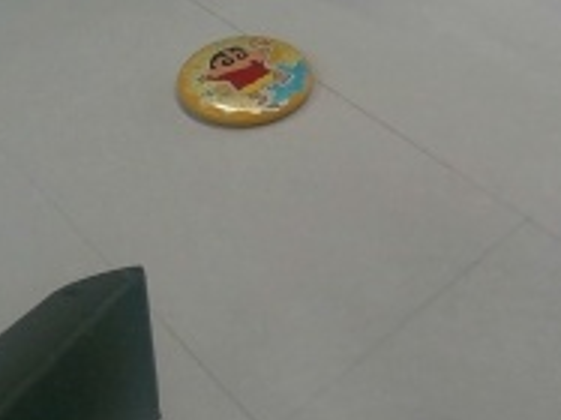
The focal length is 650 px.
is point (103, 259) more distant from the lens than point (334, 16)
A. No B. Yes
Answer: A
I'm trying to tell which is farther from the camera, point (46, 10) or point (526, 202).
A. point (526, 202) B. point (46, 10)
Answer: B
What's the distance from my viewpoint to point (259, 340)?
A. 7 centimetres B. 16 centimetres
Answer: B
